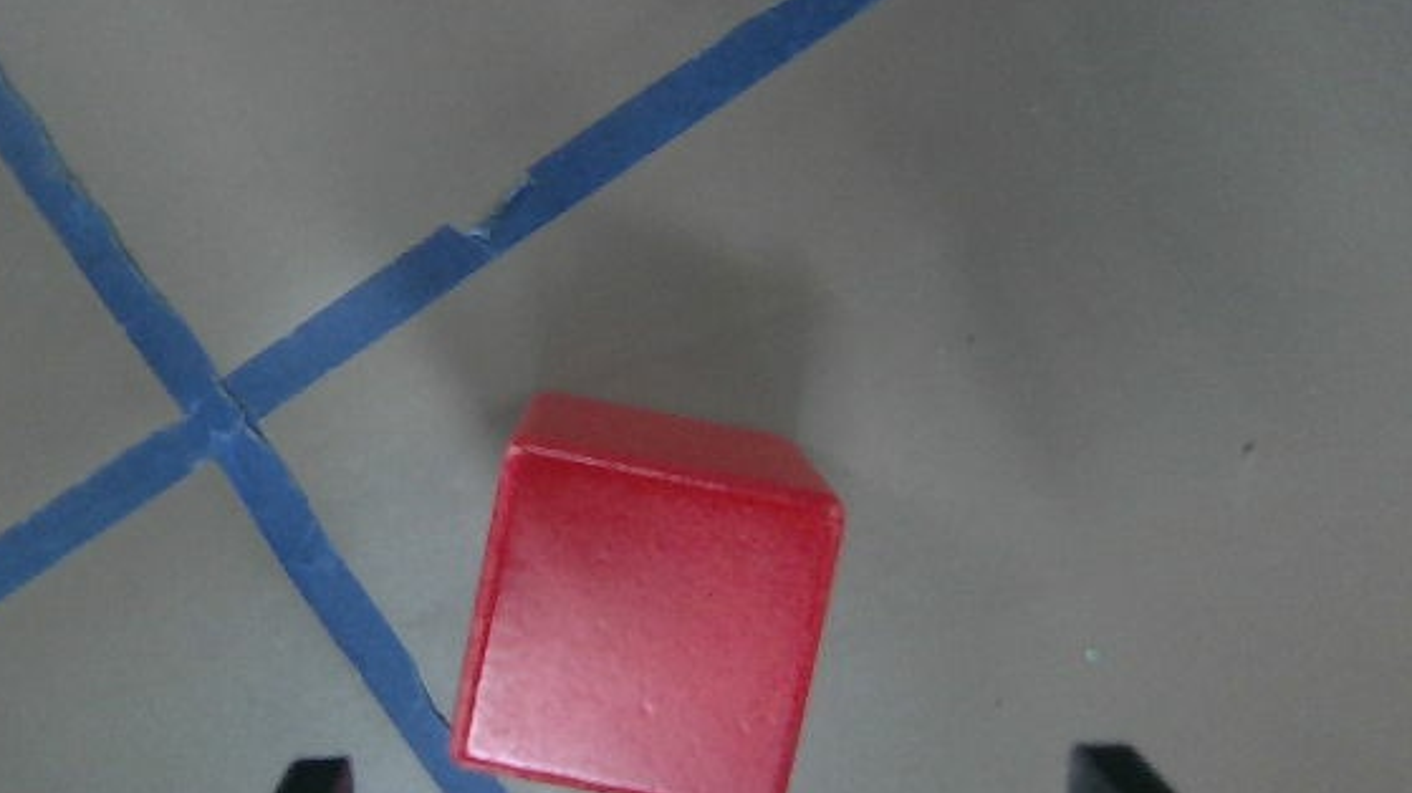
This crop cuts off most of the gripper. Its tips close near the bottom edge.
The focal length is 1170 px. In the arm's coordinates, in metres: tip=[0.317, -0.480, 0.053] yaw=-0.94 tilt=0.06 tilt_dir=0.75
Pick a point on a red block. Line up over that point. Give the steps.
Red block: pixel (658, 569)
Spot straight below the gripper: (699, 750)
Offset right in the picture ~ -0.005 m
Offset up in the picture ~ 0.027 m
Picture right, in the arm's axes = (cos(yaw), sin(yaw)) = (cos(-0.94), sin(-0.94)) = (0.590, -0.808)
Picture up, in the arm's axes = (-sin(yaw), cos(yaw)) = (0.808, 0.590)
Move = offset right * picture right + offset up * picture up = -0.005 * (0.590, -0.808) + 0.027 * (0.808, 0.590) = (0.019, 0.020) m
Target = tip + move = (0.317, -0.480) + (0.019, 0.020) = (0.336, -0.460) m
Length of the move = sqrt(0.019**2 + 0.020**2) = 0.028 m
Already lined up (within 0.02 m)? 0.028 >= 0.02, so no
